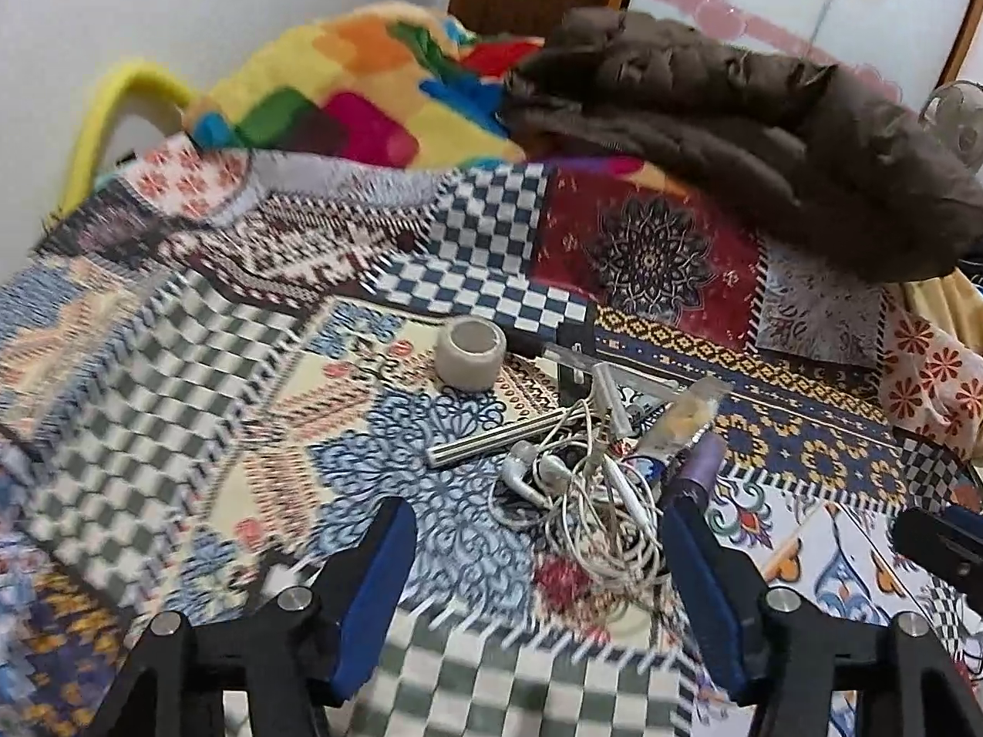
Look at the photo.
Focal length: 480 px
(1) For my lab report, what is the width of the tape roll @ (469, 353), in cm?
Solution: Best guess: 3.7 cm.
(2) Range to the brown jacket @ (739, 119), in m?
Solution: It's roughly 0.362 m from the lens.
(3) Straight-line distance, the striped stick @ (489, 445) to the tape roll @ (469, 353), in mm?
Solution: ~56 mm
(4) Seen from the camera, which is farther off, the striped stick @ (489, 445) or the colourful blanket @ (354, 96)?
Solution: I think the colourful blanket.
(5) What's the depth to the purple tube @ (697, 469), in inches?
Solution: I'd say 9.2 in.
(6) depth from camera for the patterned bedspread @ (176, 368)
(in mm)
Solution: About 226 mm.
